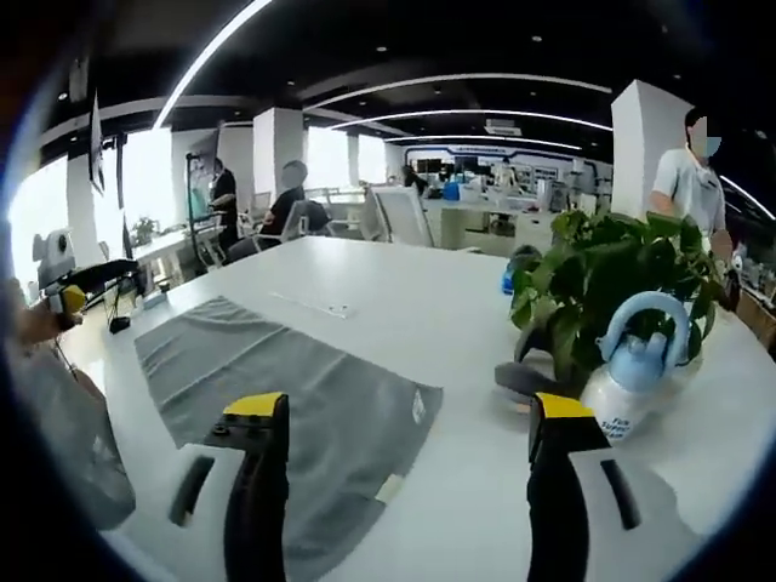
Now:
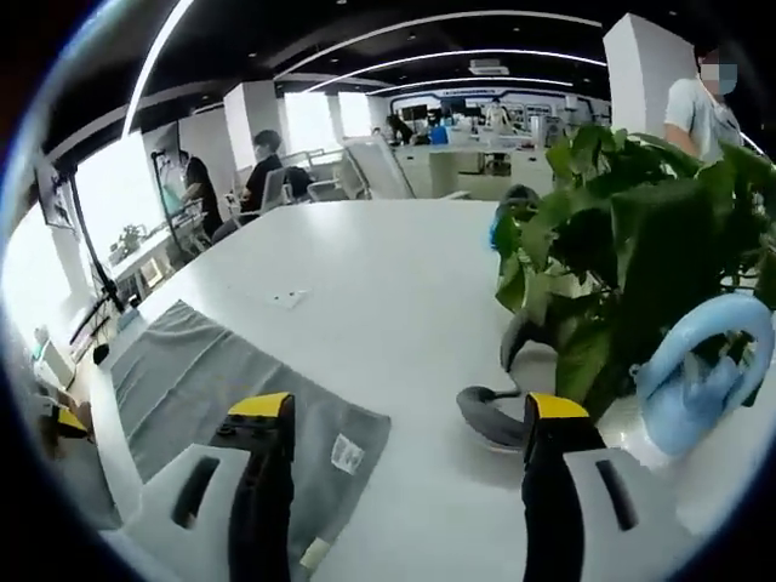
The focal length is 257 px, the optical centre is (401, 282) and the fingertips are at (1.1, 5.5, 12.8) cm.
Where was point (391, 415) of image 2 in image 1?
[442, 387]
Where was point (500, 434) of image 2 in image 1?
[530, 386]
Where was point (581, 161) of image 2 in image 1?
[570, 232]
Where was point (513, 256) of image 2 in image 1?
[524, 293]
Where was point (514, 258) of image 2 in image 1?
[525, 295]
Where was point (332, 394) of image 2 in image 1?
[395, 374]
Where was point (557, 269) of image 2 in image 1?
[551, 297]
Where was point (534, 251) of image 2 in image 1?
[539, 286]
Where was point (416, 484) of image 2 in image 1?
[467, 430]
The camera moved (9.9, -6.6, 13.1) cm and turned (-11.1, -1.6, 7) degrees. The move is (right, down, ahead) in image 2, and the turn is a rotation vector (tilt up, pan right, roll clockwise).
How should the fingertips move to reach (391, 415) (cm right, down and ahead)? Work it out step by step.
In image 1: (442, 387)
Lens distortion: small
With the camera's turn undone = (442, 387) rotated by (11.1, 1.6, -7) degrees = (456, 327)
Shift in y = 327 - 415 = -88 px
Pixels from centre = 327 - 282 = 45 px
Depth = (focal length * move down - pixels from centre * move ahead) / shift = (257 * (-6.6) - 45 * 13.1) / (-88) = (-1696.2 - 589.5) / (-88) = -2285.7 / (-88) = 26.0 cm
Right of the camera ≈ -1.0 cm
Down from the camera ≈ 14.8 cm
Offset = (right, down, depth) - fingertips = (-1.0, 14.8, 26.0) - (1.1, 5.5, 12.8) = (-2.1, 9.3, 13.2) cm
Would closing now pinch that exact spot? no
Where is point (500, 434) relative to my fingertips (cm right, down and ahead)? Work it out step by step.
In image 1: (530, 386)
Lens distortion: too large to triangulate
Depth by eye ≈ 16.0 cm
Right of the camera ≈ 7.5 cm
Down from the camera ≈ 11.6 cm
Offset = (right, down, depth) - fingertips = (7.5, 11.6, 16.0) - (1.1, 5.5, 12.8) = (6.4, 6.1, 3.2) cm
Would closing now pinch that exact spot? no
